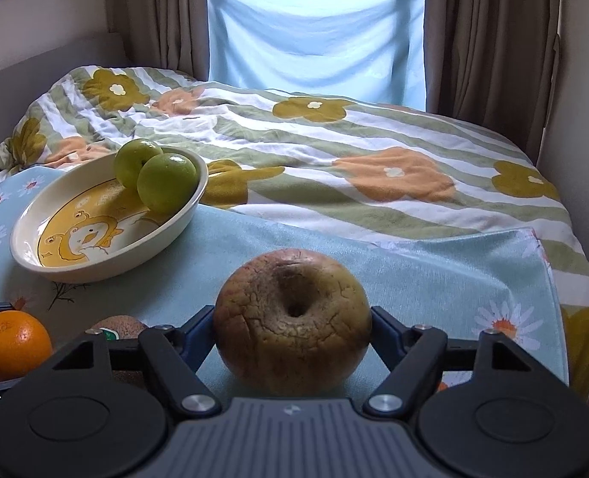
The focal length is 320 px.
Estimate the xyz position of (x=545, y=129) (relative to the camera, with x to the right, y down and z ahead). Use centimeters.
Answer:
(97.5, -42.0, 89.4)

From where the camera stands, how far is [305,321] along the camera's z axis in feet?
0.37

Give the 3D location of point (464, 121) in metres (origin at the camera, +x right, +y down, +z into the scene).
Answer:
(0.659, -0.452, 1.048)

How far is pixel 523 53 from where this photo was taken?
0.83 metres

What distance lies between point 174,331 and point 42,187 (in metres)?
0.41

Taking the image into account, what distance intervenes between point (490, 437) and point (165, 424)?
61 mm

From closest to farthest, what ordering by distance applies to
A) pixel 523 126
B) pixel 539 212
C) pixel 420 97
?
pixel 539 212 → pixel 523 126 → pixel 420 97

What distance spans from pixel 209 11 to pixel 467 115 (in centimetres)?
134.5

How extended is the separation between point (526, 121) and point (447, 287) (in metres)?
1.22

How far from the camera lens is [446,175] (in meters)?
0.68

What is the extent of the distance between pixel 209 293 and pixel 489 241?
228mm

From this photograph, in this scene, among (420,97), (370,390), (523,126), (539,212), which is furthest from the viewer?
(420,97)

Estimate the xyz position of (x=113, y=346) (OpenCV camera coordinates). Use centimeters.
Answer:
(-5.4, 3.2, 8.1)

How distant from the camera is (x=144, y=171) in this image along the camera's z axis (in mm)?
244

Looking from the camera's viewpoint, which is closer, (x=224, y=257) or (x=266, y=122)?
(x=224, y=257)

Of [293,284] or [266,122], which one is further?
[266,122]

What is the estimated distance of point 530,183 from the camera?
2.110 feet

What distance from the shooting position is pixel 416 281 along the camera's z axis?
0.21 metres

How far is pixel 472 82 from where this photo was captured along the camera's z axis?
1003 millimetres

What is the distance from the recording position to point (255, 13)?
127.3 centimetres

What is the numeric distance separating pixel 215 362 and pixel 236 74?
166.2 centimetres

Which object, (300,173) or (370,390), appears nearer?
(370,390)

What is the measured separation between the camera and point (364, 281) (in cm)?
21.3
